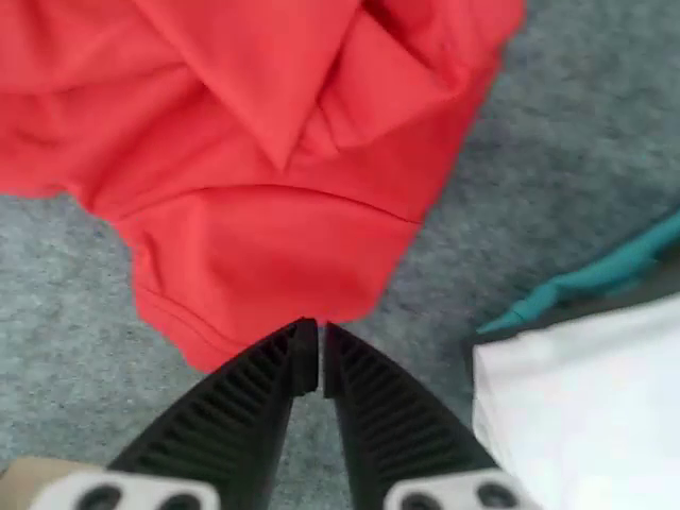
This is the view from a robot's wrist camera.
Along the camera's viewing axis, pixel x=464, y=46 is 18.5cm out.
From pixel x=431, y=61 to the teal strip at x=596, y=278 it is 12.2cm.
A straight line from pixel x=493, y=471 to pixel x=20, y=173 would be 19.7cm long.
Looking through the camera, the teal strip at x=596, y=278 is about 21.9cm away.
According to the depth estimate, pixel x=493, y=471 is 7.9cm from the camera.
